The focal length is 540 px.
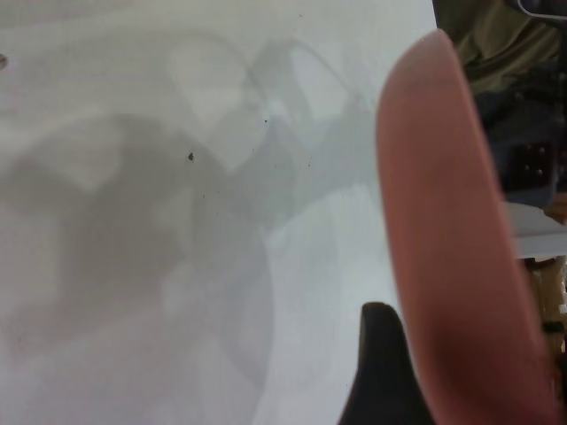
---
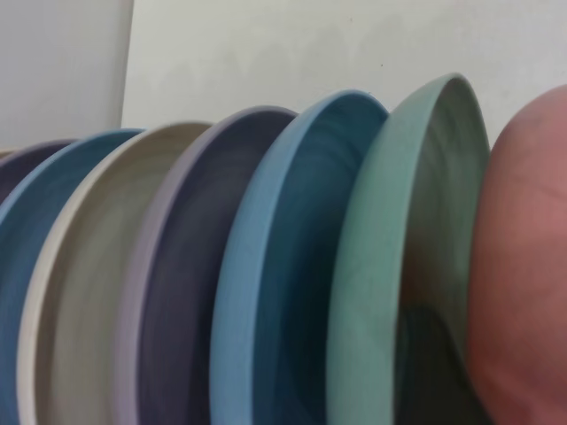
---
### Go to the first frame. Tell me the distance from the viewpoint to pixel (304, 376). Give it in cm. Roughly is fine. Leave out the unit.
38

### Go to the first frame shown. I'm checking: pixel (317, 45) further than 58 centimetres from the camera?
nope

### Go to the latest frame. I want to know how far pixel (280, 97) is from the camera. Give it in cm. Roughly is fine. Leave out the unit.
38

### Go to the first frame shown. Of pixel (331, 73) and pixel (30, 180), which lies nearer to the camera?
pixel (30, 180)

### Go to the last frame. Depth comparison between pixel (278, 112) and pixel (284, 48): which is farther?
pixel (284, 48)

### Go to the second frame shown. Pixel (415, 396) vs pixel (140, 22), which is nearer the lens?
pixel (415, 396)

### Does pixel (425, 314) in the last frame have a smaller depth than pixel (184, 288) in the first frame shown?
yep

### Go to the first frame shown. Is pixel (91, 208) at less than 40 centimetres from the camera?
yep

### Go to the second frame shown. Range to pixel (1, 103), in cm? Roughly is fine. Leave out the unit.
36

